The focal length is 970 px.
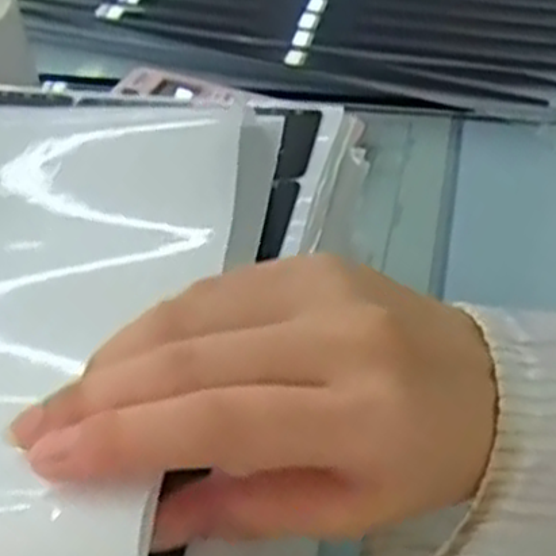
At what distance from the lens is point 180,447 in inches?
9.04

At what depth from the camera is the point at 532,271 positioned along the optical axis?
64.7cm

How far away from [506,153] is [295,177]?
0.274 m

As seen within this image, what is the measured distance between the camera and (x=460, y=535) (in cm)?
28.2

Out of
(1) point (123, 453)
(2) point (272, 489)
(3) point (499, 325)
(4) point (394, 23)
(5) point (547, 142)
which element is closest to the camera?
(1) point (123, 453)

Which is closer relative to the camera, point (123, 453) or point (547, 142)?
point (123, 453)

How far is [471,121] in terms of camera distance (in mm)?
640

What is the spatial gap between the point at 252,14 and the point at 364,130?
15.7 cm

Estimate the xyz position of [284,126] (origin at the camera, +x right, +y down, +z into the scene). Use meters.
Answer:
(0.003, -0.066, 0.423)

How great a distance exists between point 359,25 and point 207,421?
1.749 feet

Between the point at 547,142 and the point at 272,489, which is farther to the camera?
the point at 547,142

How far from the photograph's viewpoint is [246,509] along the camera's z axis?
0.831ft

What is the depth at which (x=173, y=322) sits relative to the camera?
254 millimetres

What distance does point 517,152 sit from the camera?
0.624 m

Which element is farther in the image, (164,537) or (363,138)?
(363,138)

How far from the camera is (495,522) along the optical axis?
0.912ft

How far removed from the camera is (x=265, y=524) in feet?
0.836

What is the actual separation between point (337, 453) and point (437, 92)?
0.462 meters

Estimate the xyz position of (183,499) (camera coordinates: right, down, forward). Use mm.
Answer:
(-24, 57, 250)

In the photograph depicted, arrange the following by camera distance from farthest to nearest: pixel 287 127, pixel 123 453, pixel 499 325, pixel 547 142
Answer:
1. pixel 547 142
2. pixel 287 127
3. pixel 499 325
4. pixel 123 453

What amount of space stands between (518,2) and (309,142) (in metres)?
0.371

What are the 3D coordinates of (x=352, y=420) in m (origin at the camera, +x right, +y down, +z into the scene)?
(0.018, 0.034, 0.233)

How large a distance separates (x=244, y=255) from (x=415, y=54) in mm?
374
